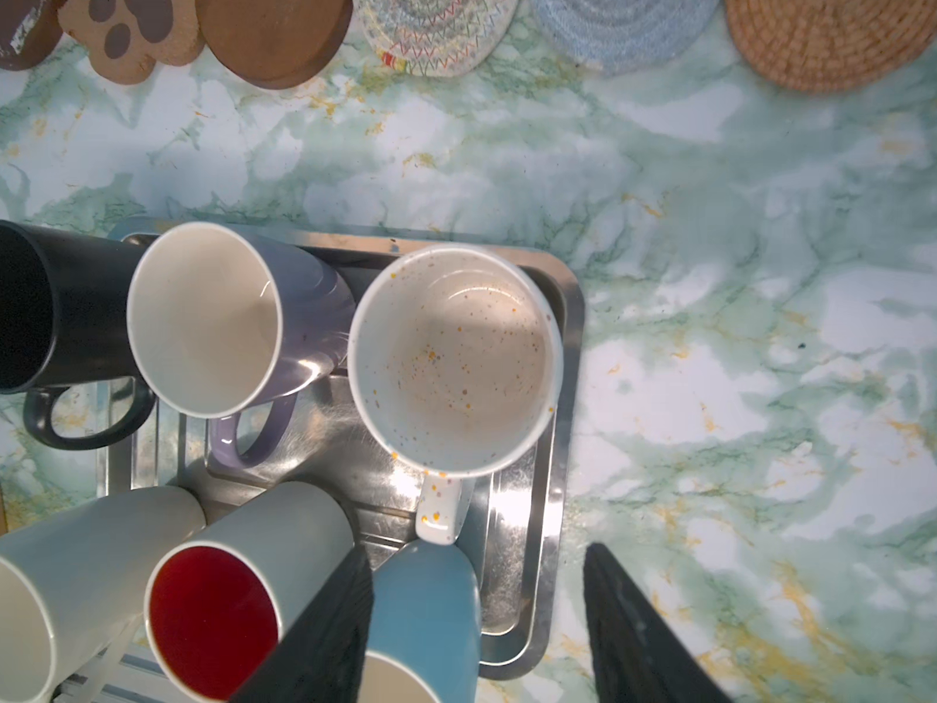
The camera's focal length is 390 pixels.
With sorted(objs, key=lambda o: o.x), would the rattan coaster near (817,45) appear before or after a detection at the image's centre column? after
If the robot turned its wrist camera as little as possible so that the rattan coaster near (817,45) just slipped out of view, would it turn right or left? left
